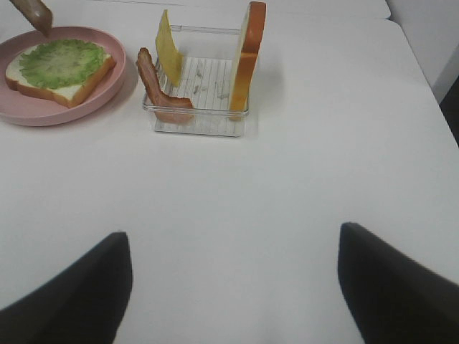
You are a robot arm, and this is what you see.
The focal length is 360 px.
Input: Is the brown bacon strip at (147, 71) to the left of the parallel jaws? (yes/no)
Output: Yes
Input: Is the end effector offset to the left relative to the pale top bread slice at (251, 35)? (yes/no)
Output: Yes
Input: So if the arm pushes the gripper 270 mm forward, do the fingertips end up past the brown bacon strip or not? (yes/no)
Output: No
